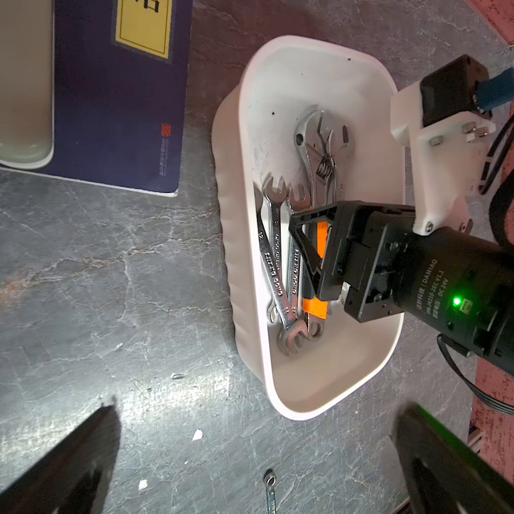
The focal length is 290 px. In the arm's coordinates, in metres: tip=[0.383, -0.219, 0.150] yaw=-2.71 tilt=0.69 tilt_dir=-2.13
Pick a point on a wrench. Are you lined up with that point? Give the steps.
Wrench: at (293, 329)
Where the gripper would land if lowered vertically: (149, 311)
Offset right in the image ≈ 0.125 m
Offset up in the image ≈ -0.033 m
Image right, in the arm's axes = (cos(yaw), sin(yaw)) = (cos(-2.71), sin(-2.71)) = (-0.908, -0.418)
Image up, in the arm's axes = (-sin(yaw), cos(yaw)) = (0.418, -0.908)
Move = offset right · image right + offset up · image up = 0.125 · (-0.908, -0.418) + (-0.033) · (0.418, -0.908) = (-0.127, -0.022) m
Target = tip + move = (0.383, -0.219) + (-0.127, -0.022) = (0.256, -0.241) m
Length of the move = √((-0.127)² + (-0.022)²) = 0.129 m
Lined up (within 0.02 m)? 0.129 ≥ 0.02, so no
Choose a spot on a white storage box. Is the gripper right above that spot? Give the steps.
White storage box: at (302, 72)
Where the gripper would land if lowered vertically: (149, 311)
Offset right in the image ≈ 0.104 m
Offset up in the image ≈ 0.162 m
Image right, in the arm's axes = (cos(yaw), sin(yaw)) = (cos(-2.71), sin(-2.71)) = (-0.908, -0.418)
Image up, in the arm's axes = (-sin(yaw), cos(yaw)) = (0.418, -0.908)
Move = offset right · image right + offset up · image up = 0.104 · (-0.908, -0.418) + 0.162 · (0.418, -0.908) = (-0.027, -0.191) m
Target = tip + move = (0.383, -0.219) + (-0.027, -0.191) = (0.356, -0.410) m
Length of the move = √((-0.027)² + (-0.191)²) = 0.193 m
Lined up (within 0.02 m)? 0.193 ≥ 0.02, so no
